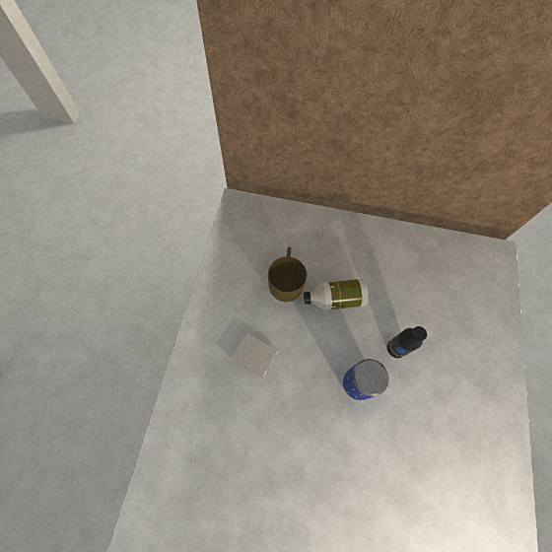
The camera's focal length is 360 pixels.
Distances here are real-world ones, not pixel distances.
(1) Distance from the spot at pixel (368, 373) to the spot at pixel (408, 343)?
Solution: 110 millimetres.
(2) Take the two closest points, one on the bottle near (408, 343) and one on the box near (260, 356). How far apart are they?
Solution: 262 millimetres.
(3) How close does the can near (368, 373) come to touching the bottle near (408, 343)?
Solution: 68 millimetres.
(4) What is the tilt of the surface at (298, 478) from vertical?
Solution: 90 deg.
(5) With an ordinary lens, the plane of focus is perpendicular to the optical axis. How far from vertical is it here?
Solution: 66 deg.
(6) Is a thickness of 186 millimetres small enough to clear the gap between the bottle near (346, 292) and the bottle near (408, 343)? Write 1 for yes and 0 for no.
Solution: 0
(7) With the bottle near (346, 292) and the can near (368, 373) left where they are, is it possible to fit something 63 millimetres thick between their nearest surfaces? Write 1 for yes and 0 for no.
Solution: 1
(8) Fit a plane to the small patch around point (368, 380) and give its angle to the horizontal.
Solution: 0 deg.
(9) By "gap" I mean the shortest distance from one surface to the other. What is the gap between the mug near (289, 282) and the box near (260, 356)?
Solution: 112 millimetres.
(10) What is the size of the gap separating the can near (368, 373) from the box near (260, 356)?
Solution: 162 millimetres.
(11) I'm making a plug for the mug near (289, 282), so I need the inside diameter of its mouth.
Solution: 90 millimetres.
